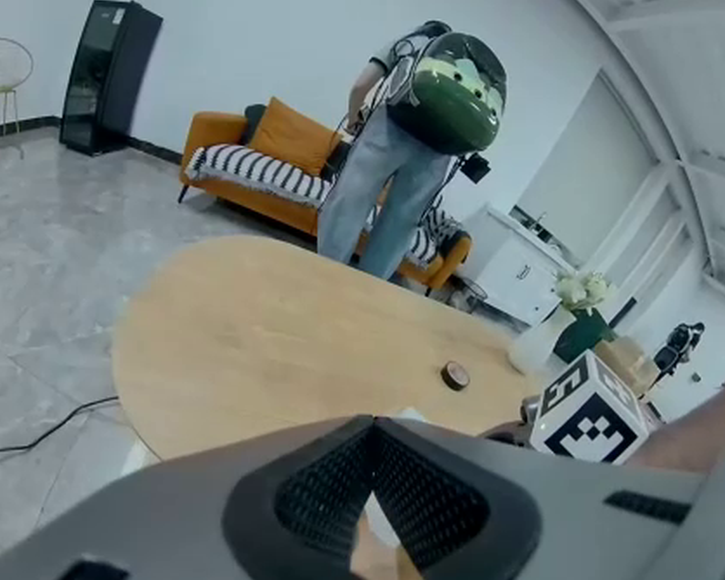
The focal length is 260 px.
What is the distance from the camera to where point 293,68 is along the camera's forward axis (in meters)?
1.450

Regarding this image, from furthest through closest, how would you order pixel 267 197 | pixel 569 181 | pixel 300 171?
pixel 569 181, pixel 300 171, pixel 267 197

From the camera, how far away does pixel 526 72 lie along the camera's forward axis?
1.477 meters

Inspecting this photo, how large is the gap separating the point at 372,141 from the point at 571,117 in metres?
2.196

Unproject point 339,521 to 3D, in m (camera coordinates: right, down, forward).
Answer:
(-0.009, 0.083, 0.076)

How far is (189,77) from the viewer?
1372 mm

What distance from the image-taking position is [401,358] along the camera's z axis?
17.76 inches

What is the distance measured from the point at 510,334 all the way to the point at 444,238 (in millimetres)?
1169

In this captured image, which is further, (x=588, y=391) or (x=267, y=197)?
(x=267, y=197)

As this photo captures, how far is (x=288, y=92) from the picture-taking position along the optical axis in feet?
5.050

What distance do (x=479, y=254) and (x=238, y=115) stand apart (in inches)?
77.92

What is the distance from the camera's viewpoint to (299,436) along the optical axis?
8.8cm

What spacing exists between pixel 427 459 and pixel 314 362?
29.8 cm

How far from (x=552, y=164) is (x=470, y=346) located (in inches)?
93.93

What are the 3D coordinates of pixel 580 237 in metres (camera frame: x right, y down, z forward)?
(2.436, -0.603, 2.399)

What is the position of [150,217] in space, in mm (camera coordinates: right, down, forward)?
(-1071, -364, 1096)

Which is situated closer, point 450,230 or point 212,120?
point 212,120

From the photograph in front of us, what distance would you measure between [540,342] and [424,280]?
1070 mm

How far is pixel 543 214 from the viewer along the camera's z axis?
7.346 feet

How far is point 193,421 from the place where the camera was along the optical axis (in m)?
0.217

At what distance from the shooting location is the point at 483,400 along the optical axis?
1.504 ft

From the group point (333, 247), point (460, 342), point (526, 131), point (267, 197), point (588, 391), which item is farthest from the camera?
point (526, 131)

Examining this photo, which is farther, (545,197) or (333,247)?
(545,197)
